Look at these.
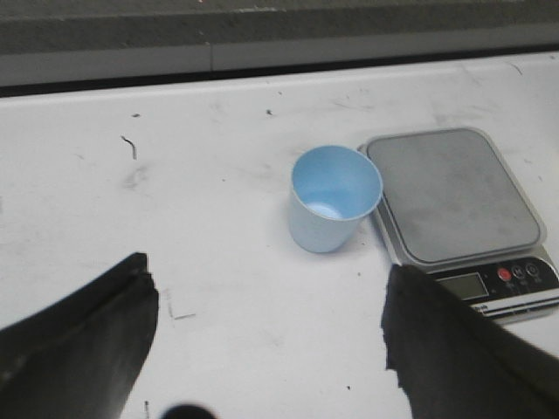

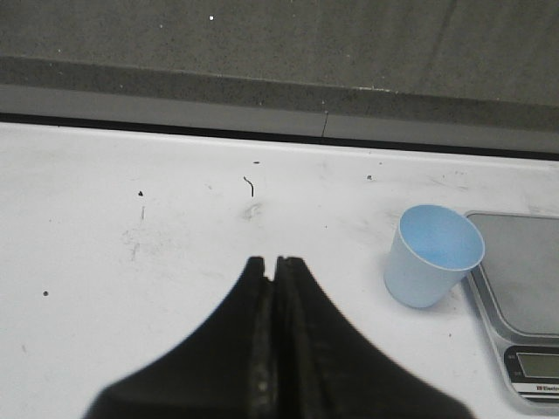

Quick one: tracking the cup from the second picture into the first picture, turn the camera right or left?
left
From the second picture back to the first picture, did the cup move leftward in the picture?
yes
